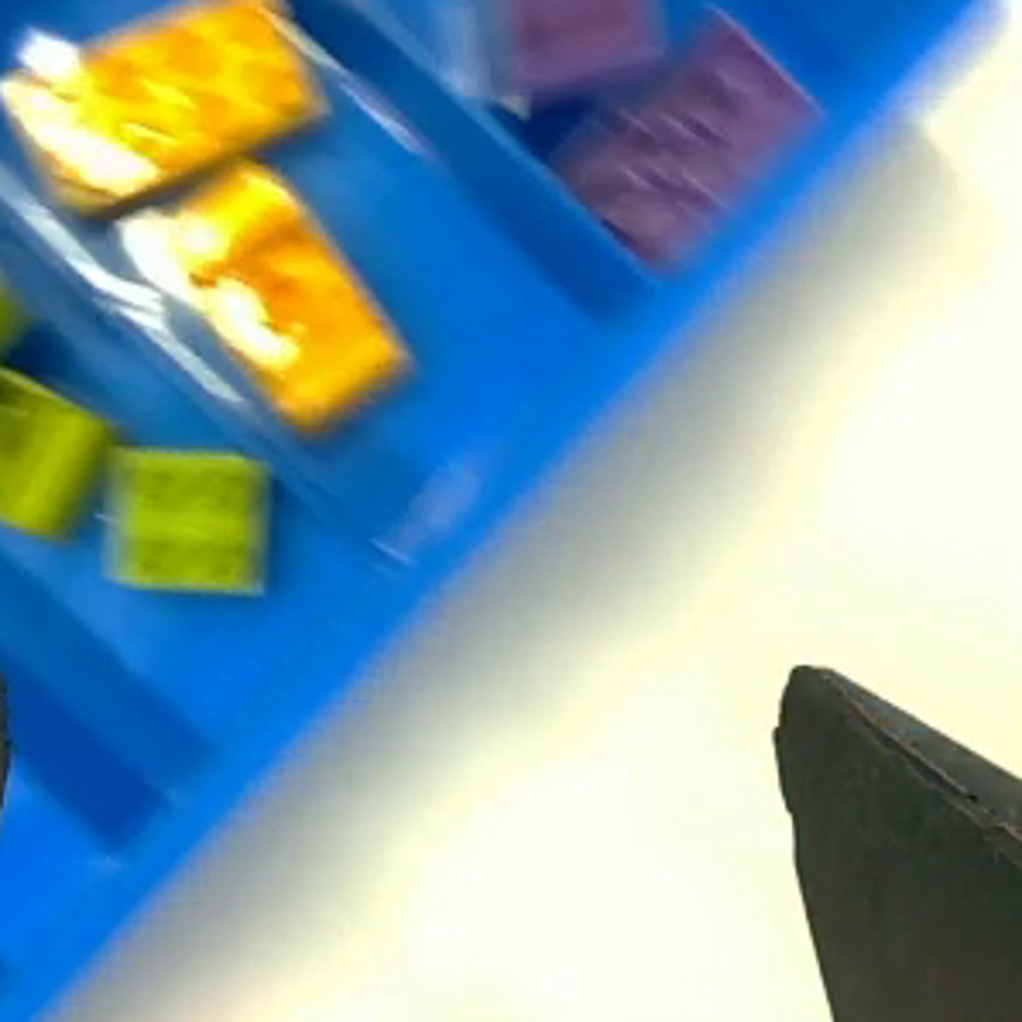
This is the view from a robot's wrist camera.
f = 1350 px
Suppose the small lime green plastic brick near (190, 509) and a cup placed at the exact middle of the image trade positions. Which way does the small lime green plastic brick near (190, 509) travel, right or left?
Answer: right
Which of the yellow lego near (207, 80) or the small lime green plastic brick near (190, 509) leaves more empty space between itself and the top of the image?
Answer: the small lime green plastic brick
